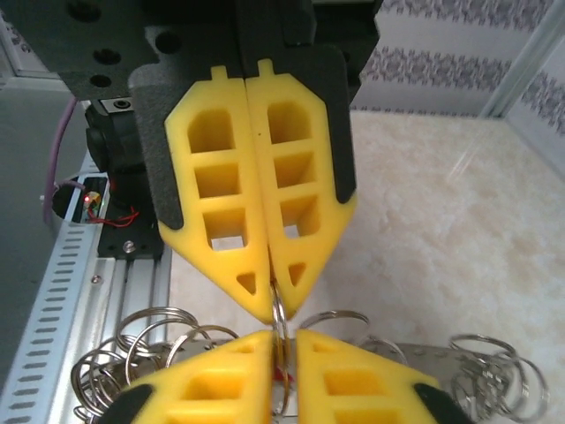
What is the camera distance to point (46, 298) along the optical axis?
0.349m

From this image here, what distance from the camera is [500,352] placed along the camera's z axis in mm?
387

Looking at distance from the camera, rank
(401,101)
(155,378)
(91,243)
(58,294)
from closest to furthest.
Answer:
(155,378), (58,294), (91,243), (401,101)

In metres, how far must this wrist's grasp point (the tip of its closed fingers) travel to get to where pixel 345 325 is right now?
0.310

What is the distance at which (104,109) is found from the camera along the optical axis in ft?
1.081

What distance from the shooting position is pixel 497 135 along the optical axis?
729 millimetres

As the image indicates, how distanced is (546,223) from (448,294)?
26.8 centimetres

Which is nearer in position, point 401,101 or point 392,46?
point 392,46

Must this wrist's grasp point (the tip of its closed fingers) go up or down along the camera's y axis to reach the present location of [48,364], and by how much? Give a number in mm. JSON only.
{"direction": "down", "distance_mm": 99}

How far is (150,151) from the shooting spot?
0.080 m

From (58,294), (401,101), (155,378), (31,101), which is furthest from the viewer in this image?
(401,101)

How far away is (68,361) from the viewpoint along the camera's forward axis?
1.031 feet

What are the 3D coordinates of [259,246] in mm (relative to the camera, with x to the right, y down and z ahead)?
(-6, 7, 86)

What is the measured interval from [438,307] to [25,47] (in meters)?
0.750

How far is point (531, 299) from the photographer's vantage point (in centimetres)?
44.7

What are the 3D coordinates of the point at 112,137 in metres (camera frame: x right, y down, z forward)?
(-0.168, -0.078, 0.342)

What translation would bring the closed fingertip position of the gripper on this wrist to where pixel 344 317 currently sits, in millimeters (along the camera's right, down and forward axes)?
(69, 78, 295)

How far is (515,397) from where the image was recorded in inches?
14.03

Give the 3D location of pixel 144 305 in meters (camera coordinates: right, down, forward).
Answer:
(-0.144, 0.093, 0.360)

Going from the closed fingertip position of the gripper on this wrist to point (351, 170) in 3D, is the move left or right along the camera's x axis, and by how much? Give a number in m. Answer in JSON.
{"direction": "right", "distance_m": 0.017}

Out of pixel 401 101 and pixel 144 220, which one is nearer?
pixel 144 220

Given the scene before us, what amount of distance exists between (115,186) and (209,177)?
36.8cm

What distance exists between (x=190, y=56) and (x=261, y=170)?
31mm

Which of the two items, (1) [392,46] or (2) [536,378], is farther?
(1) [392,46]

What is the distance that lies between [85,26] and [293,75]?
5.1 cm

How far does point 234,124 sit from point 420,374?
0.218 feet

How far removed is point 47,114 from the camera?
0.538 meters
